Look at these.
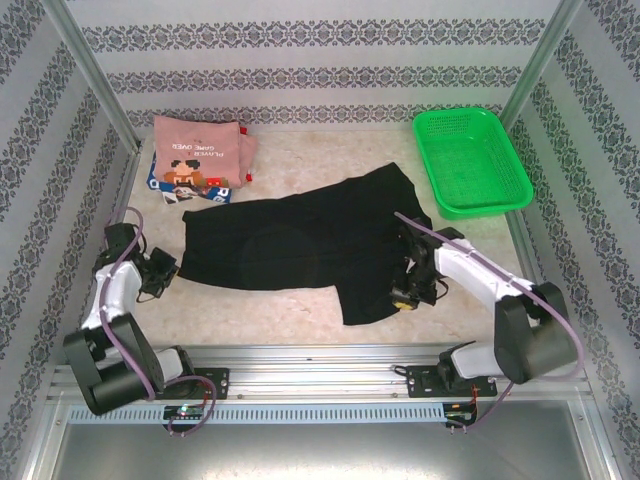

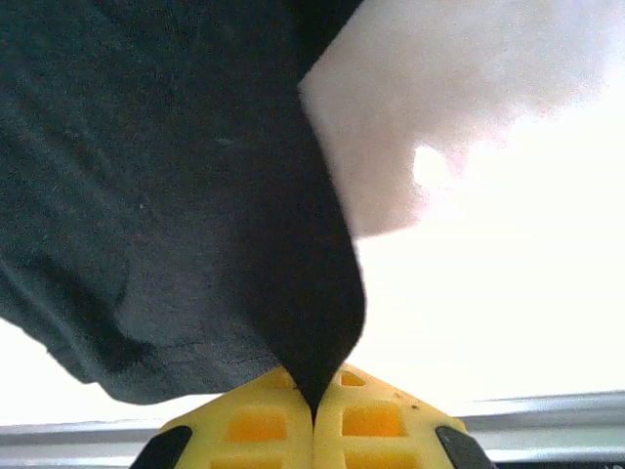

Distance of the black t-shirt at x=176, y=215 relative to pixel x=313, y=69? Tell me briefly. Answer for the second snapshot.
About 5.7 cm.
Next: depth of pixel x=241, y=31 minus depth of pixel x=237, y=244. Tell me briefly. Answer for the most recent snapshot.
Just about -3.5 cm.
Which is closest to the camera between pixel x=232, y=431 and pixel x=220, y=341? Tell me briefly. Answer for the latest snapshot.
It's pixel x=232, y=431.
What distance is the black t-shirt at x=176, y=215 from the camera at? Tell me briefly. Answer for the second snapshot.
It's 11.2 cm away.
